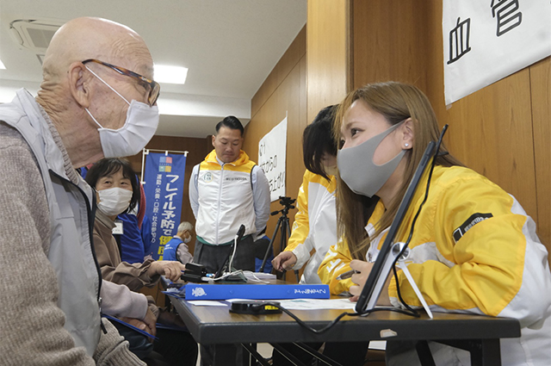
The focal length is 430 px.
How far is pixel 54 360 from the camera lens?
2.19 feet

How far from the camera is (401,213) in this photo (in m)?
0.73

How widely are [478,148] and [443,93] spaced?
0.41 metres

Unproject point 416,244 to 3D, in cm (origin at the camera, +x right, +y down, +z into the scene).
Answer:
(34, 15, 104)

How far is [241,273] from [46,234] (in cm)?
88

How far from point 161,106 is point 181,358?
527cm

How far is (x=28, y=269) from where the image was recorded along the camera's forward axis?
0.66m

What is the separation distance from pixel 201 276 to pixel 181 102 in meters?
5.48

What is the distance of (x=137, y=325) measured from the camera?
1502mm

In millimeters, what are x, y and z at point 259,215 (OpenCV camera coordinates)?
(-151, 310, 4090)

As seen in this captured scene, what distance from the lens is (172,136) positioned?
27.9 feet

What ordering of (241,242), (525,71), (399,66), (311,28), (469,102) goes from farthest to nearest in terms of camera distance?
(241,242)
(311,28)
(399,66)
(469,102)
(525,71)

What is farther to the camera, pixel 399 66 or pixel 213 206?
pixel 213 206

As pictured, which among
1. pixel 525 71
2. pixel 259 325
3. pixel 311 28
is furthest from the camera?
pixel 311 28

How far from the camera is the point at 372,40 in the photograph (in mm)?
2279

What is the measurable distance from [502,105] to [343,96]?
90 centimetres

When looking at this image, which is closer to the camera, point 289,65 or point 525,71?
point 525,71

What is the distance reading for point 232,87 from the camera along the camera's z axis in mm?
6336

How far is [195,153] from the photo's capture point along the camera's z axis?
8.55 meters

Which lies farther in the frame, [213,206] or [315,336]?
[213,206]

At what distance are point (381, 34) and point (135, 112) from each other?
5.17 feet

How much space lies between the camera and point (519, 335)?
2.40 ft

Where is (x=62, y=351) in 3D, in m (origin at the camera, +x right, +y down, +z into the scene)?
(-0.34, 0.27, 0.69)
